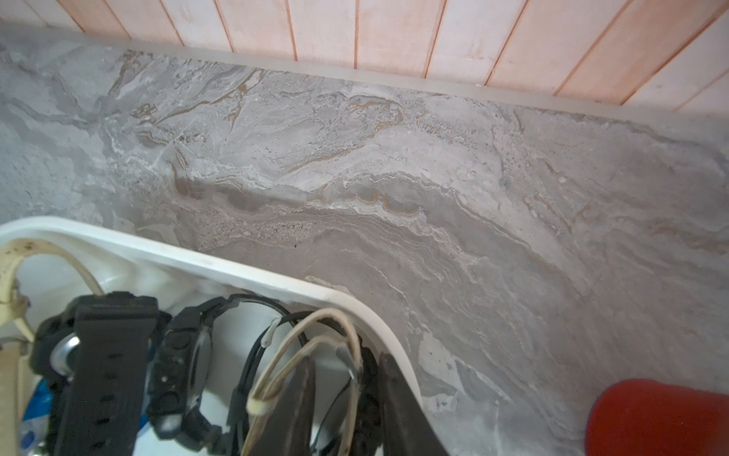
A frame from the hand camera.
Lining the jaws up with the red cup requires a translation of 15.8 centimeters to the right and 5.7 centimeters down.
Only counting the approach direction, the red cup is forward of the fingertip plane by 1.7 centimeters.
